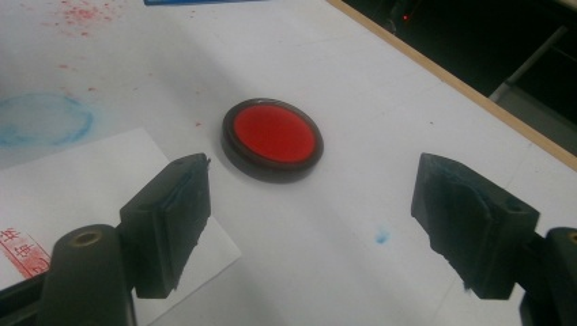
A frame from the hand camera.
Question: I want to know how far the point at column 445, row 88 is from the camera. A rough figure will do. Say it as you would aloud.
Answer: thirty-six centimetres

Question: Tell me if the point at column 344, row 306 is beyond 8.9 centimetres from the camera. True or false?
Answer: true

Question: checking depth order, the point at column 353, row 300 or the point at column 195, row 194 nearer the camera?
Answer: the point at column 195, row 194

Question: What distance is the point at column 328, row 27 from the camera at? A rough figure will do. Say it as you would aloud.
Answer: thirty-eight centimetres

Question: What depth does the camera see the point at column 521, row 239 at? A rough figure will do. Say it as you would aloud.
Answer: seven centimetres

